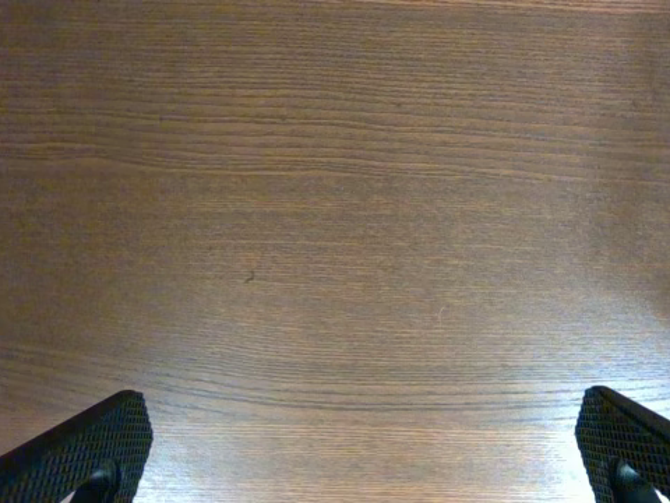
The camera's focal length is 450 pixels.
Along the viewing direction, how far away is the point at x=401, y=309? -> I'd say 0.306 metres.
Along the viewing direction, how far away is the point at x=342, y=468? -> I'd say 0.327 metres.
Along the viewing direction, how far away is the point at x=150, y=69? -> I'd say 0.293 metres.
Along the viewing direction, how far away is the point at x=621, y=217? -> I'd say 0.286 metres.
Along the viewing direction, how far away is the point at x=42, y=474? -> I'd say 0.068 metres.
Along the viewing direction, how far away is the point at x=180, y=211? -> I'd say 0.306 metres.
